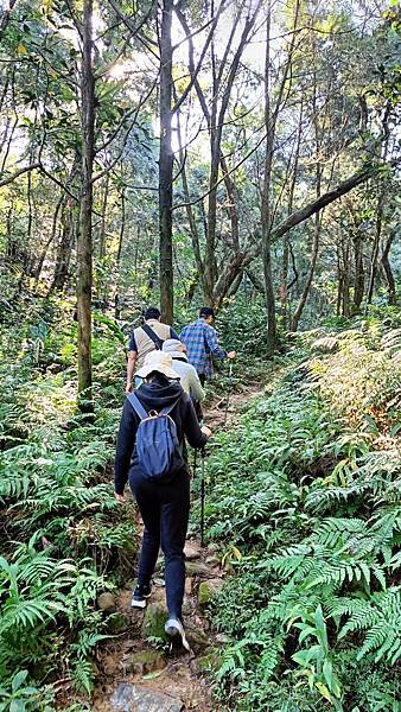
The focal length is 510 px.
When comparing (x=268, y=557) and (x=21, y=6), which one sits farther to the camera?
(x=21, y=6)

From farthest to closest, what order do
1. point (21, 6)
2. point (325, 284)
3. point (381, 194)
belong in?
point (325, 284) > point (381, 194) > point (21, 6)

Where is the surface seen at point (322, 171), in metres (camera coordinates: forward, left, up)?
(17.67, -4.25, 6.45)

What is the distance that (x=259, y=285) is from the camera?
21.4 m

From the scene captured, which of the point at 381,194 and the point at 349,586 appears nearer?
the point at 349,586

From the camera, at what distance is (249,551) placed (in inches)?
187

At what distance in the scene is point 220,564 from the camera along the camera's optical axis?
4.80 metres

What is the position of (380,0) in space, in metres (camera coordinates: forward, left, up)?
(13.95, -4.96, 9.81)

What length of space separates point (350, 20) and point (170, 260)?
36.0ft

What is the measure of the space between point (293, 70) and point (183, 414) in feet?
51.1

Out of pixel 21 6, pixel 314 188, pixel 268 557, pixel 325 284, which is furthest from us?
pixel 325 284

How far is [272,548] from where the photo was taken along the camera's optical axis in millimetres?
4531

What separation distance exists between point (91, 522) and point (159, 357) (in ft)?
6.15

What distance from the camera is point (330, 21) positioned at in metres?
14.2

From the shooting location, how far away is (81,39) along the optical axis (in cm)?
698

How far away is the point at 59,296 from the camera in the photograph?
13547 millimetres

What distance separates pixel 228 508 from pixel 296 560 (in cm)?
183

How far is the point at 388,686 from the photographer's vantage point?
2.96m

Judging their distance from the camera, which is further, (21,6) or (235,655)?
(21,6)

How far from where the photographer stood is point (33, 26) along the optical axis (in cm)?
1027

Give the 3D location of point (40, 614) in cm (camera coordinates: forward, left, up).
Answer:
(353, 111, -180)

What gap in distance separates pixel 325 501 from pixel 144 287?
1684cm

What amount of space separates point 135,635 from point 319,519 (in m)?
1.79
